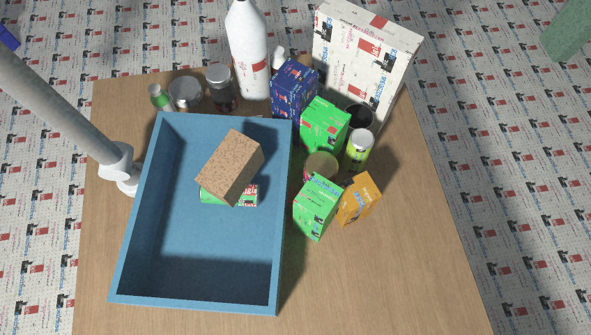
Range to pixel x=253, y=158? Give it in cm.
=> 72.0 centimeters.
the camera and the can at pixel x=357, y=150 less than 100 centimeters apart?
=> Yep.
Checking: how far is the box at pixel x=323, y=127 from my camera right now? Give it in cm.
=> 73.9 centimeters.
What's the depth of the bottle at pixel x=160, y=98 in this frame? Give it in cm.
=> 83.9 centimeters.
Say whether pixel x=267, y=262 is located less than 180 centimeters from the camera that shot this.
=> Yep.
Straight-line distance, the bottle at pixel x=160, y=98 to the can at pixel x=357, y=150? Give it in cm.
=> 47.7 centimeters.
How far away from the viewer does pixel x=297, y=181 sit? Give it in cm.
=> 85.4 centimeters.
How much distance separates the camera from pixel x=325, y=88? Give it in cm.
=> 87.2 centimeters.
